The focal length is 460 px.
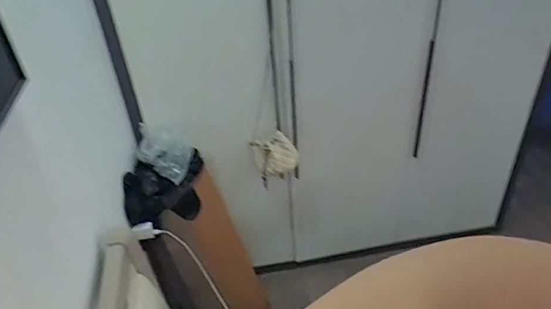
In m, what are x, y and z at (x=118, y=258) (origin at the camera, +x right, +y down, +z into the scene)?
(-0.367, 0.244, 1.076)

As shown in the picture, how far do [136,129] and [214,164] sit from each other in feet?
1.00

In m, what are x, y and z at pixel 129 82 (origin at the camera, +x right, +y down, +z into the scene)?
(-0.482, -0.239, 1.517)

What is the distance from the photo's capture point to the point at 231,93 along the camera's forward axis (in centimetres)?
152.4

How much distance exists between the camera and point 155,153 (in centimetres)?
156.2

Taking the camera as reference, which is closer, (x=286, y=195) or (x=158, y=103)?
(x=158, y=103)

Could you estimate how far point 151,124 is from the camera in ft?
5.23

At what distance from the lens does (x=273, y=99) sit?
1.56 metres

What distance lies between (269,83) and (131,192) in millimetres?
553

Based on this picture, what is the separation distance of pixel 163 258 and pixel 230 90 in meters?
0.59

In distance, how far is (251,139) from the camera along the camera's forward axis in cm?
166.6

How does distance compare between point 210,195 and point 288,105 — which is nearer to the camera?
point 288,105

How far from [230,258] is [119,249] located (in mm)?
1051

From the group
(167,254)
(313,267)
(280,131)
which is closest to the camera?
(167,254)

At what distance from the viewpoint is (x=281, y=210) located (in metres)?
1.97

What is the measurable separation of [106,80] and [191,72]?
0.28 meters

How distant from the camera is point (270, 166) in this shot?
1742 millimetres

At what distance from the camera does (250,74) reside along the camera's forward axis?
147.4 cm

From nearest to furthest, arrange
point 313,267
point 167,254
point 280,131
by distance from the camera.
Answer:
point 167,254 → point 280,131 → point 313,267

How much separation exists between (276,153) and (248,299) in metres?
0.92

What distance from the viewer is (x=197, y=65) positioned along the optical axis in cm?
143.3

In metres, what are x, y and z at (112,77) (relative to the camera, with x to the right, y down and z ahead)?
(-0.529, -0.251, 1.495)

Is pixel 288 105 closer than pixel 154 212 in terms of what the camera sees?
No
